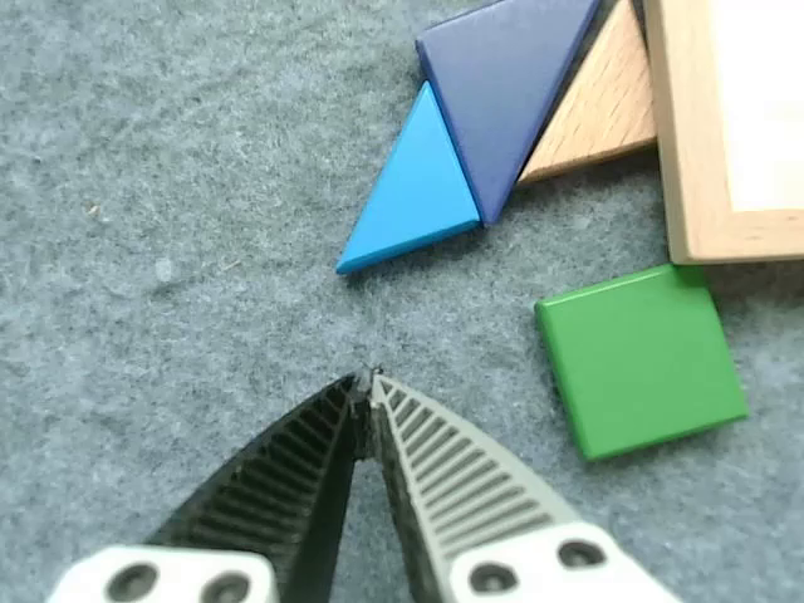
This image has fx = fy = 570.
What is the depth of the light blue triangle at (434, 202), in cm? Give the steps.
Physical size ~ 2.4 cm
Edge pixels: (380, 176), (476, 222)
Size in pixels = sqrt((476 - 380)**2 + (222 - 176)**2) = 106 px
Depth = focal length * physical size / size in pixels = 570 * 2.4 / 106 = 12.9 cm
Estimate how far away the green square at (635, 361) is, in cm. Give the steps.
Physical size ~ 3.5 cm
Edge pixels: (557, 385), (724, 334)
Size in pixels = sqrt((724 - 557)**2 + (385 - 334)**2) = 175 px
Depth = focal length * physical size / size in pixels = 570 * 3.5 / 175 = 11.4 cm
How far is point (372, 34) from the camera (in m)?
0.14
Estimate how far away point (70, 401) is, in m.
0.14
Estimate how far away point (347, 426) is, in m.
0.12
